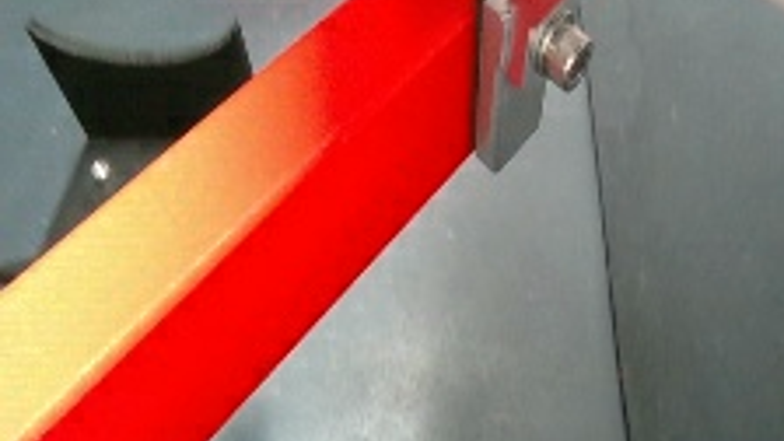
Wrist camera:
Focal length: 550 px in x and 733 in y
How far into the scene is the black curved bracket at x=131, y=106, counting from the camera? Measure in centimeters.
Roughly 33.2 centimeters
